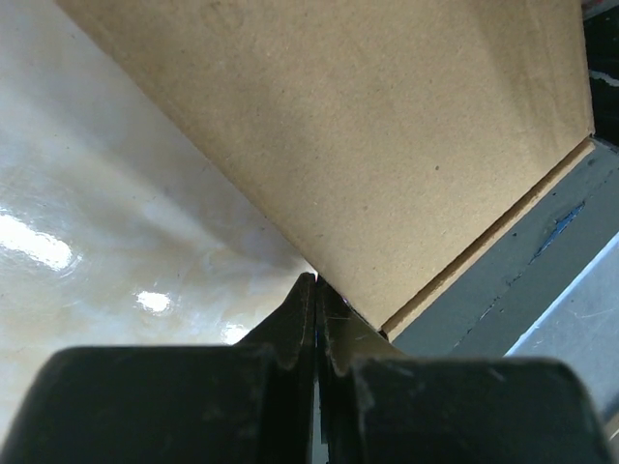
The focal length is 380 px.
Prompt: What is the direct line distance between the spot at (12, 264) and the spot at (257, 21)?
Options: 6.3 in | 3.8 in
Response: 3.8 in

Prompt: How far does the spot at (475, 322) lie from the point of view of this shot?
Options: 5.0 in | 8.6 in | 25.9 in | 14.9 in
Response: 8.6 in

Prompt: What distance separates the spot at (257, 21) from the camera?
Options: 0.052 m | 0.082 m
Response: 0.082 m

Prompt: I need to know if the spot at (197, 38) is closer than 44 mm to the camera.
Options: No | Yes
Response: No

